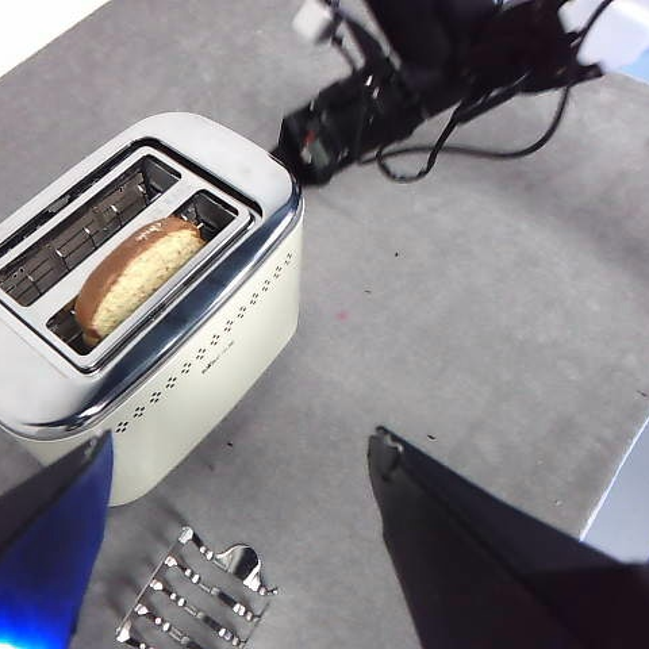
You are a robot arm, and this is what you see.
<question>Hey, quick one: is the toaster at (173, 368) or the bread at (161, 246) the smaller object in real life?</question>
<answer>the bread</answer>
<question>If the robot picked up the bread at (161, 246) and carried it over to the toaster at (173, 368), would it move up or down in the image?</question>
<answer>down</answer>
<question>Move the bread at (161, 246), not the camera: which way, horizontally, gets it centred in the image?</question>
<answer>right</answer>
